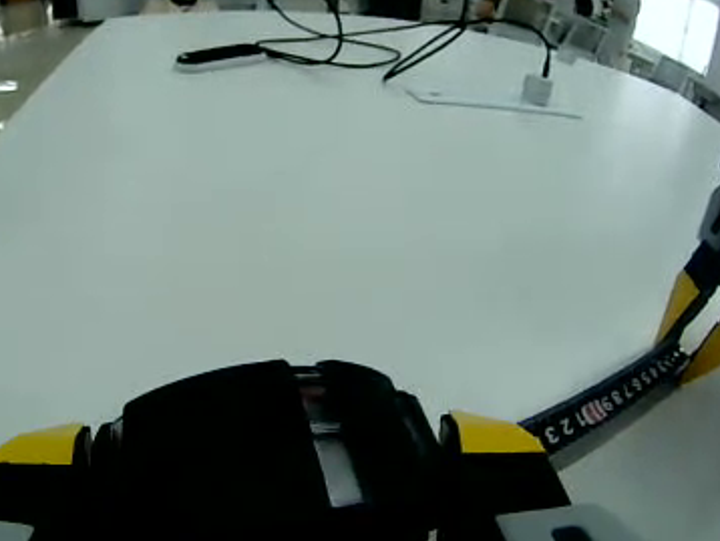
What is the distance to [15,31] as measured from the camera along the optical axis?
283.6 centimetres

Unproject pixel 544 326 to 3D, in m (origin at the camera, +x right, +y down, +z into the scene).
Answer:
(0.105, 0.034, 0.223)

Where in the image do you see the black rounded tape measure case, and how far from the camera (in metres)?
[268,505], 0.062 metres

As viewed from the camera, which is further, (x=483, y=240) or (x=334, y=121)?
(x=334, y=121)

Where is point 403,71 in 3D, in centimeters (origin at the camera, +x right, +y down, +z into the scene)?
(6.6, -26.3, 52.5)

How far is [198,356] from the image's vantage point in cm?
17.1

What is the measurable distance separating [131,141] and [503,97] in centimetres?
47.1

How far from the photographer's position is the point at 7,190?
219 millimetres

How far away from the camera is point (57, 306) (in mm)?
168

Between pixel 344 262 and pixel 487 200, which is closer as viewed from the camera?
pixel 344 262

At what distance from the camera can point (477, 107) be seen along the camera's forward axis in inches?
18.62

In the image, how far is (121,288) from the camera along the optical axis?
0.19 meters

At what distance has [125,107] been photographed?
333mm

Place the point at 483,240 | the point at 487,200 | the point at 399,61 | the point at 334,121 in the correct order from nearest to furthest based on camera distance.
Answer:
the point at 483,240
the point at 487,200
the point at 334,121
the point at 399,61

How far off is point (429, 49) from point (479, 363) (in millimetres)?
639

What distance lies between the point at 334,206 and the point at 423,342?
4.42 inches

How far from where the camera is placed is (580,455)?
0.542 ft

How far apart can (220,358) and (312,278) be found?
0.07 m

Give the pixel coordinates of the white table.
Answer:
(268, 171)
